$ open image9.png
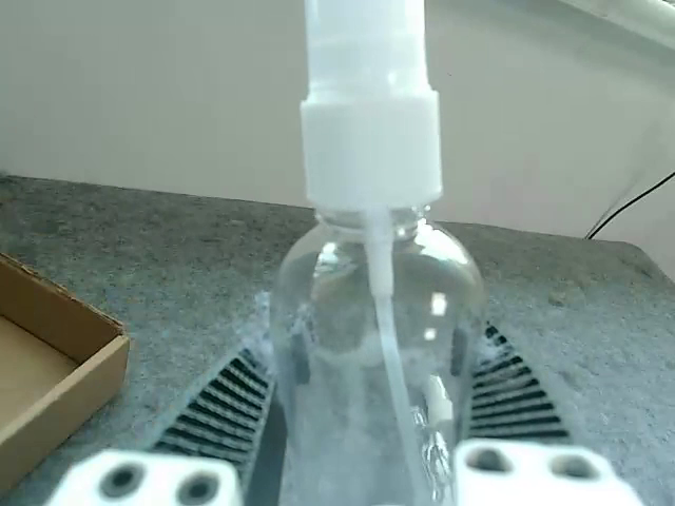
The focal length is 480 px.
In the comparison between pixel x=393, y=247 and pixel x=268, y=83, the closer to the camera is pixel x=393, y=247.
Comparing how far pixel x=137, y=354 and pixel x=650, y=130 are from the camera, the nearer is pixel x=137, y=354.
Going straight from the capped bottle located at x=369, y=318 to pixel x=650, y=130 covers 57.2 cm.
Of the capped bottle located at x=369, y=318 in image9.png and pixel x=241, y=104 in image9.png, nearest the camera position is the capped bottle located at x=369, y=318 in image9.png.
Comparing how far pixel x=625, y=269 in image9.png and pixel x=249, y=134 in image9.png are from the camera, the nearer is pixel x=249, y=134 in image9.png.
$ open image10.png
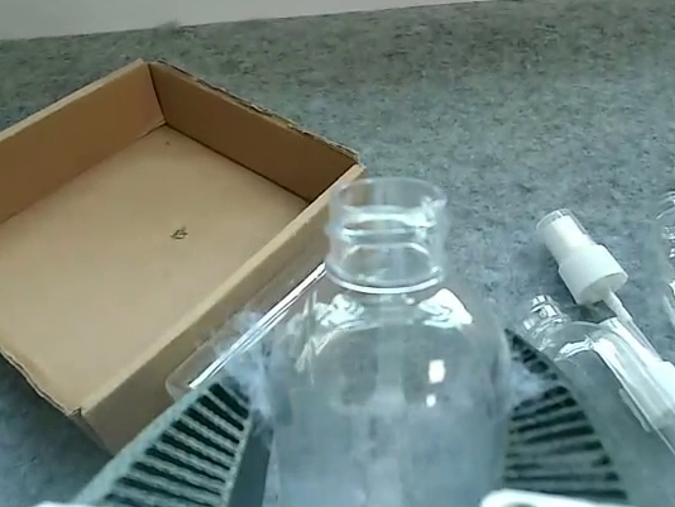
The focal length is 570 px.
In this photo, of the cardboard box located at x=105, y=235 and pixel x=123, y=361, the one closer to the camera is pixel x=123, y=361.
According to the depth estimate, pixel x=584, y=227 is 28.6 cm from the camera.
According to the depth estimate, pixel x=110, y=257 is 26.8 cm from the camera.
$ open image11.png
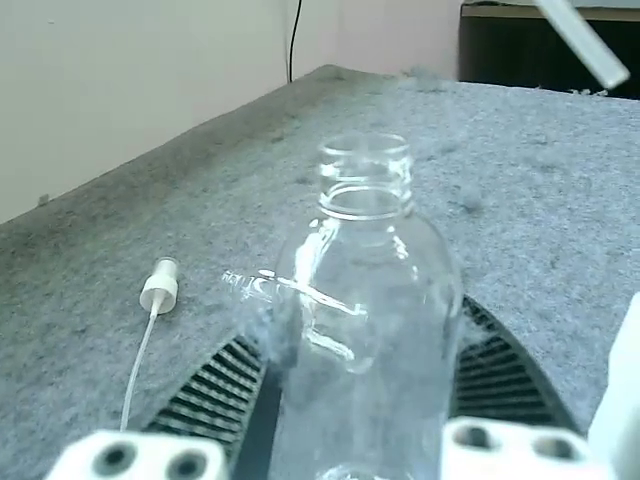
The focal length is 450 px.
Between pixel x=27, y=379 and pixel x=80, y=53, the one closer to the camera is pixel x=27, y=379.
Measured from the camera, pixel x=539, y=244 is 32.5 cm away.
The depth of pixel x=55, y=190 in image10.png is 29.7 cm.
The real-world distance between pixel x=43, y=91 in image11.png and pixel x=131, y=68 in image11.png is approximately 9.5 cm.
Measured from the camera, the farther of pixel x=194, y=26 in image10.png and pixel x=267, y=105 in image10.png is pixel x=194, y=26 in image10.png.
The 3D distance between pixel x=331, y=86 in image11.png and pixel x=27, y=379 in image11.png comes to 52.6 cm.
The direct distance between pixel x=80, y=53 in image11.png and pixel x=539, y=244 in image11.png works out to 45.1 cm.
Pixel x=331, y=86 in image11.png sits 65.5 cm from the camera.
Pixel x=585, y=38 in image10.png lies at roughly 40.3 cm from the camera.
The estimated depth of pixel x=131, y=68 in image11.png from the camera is 49.0 cm.
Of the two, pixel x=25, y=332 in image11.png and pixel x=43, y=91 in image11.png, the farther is pixel x=43, y=91 in image11.png.
